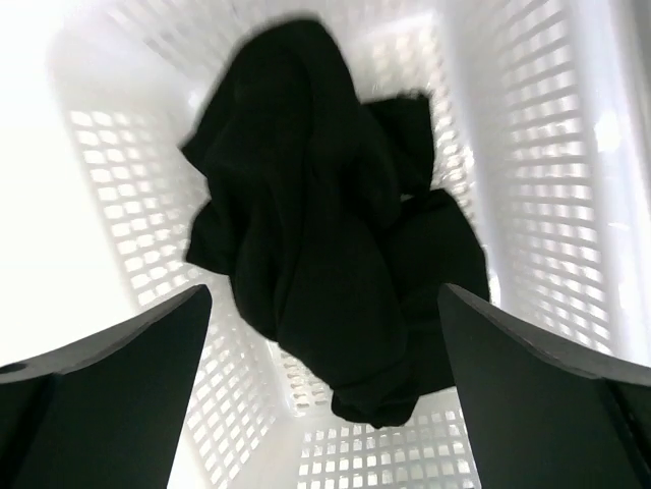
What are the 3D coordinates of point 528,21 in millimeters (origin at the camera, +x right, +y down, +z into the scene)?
(97, -110, 190)

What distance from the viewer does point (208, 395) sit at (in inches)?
10.32

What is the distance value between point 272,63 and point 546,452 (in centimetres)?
22.7

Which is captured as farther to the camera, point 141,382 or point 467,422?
point 467,422

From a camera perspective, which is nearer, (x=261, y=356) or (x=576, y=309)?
(x=576, y=309)

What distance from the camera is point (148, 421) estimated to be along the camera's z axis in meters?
0.10

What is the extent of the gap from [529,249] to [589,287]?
0.05 meters

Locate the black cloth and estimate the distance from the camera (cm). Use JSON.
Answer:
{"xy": [315, 234], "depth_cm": 22.7}

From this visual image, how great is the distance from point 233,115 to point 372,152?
0.09 m

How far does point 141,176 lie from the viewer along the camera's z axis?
249 mm

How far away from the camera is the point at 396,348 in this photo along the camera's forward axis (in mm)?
244

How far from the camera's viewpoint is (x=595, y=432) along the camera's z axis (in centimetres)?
6.4

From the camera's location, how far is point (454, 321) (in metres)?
0.14

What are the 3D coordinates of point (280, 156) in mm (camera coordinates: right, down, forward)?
(-26, -52, 223)

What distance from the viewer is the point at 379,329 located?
0.784ft

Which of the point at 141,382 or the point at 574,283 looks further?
the point at 574,283

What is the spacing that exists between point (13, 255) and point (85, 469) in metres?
0.37

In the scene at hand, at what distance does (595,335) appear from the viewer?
0.20 metres
